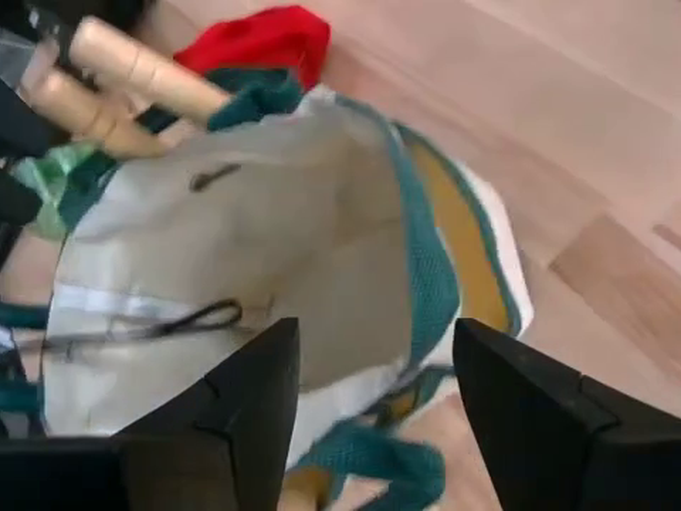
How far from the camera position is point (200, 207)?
20.4 cm

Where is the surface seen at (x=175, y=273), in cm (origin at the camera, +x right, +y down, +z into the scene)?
(-7.6, 0.8, 21.2)

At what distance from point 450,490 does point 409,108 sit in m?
0.224

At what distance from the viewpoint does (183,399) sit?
0.066 m

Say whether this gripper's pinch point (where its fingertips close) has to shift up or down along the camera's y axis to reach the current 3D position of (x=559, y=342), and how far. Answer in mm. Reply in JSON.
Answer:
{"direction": "down", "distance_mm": 25}

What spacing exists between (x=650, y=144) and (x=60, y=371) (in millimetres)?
290

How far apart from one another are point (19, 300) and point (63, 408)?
1.435ft

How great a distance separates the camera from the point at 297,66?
0.992ft

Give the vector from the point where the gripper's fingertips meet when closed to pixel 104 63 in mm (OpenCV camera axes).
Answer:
(-94, -86, 51)

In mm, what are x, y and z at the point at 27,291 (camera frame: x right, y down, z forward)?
(-369, 43, 537)

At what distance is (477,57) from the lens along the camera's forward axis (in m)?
0.269

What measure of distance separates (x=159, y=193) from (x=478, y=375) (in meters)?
0.162

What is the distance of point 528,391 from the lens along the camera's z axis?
72 mm

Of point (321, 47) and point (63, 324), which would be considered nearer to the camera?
point (63, 324)

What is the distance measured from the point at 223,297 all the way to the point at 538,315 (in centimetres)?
15.7

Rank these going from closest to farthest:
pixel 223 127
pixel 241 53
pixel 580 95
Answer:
pixel 223 127 → pixel 580 95 → pixel 241 53

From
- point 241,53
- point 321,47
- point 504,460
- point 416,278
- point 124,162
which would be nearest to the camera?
point 504,460

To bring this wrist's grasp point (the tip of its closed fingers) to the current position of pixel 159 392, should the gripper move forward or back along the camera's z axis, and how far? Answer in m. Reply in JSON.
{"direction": "forward", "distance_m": 0.099}

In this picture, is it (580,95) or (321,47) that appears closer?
(580,95)

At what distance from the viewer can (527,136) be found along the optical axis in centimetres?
24.7

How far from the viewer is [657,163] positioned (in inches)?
8.38

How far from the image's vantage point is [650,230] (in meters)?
0.211

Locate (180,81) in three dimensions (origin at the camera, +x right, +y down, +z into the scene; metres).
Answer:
(-0.059, -0.064, 0.168)

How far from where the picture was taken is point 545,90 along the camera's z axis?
0.245 metres

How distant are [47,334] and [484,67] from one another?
0.265 m

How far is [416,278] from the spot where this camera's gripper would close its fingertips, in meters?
0.024

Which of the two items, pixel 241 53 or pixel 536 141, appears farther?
pixel 241 53
